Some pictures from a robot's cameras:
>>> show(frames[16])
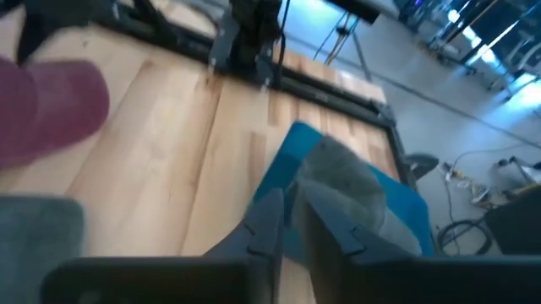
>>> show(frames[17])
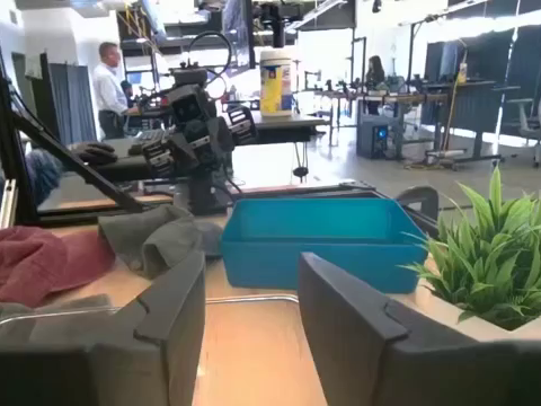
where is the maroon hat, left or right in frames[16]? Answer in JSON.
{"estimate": "left"}

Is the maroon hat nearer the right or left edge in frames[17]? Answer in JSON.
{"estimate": "left"}

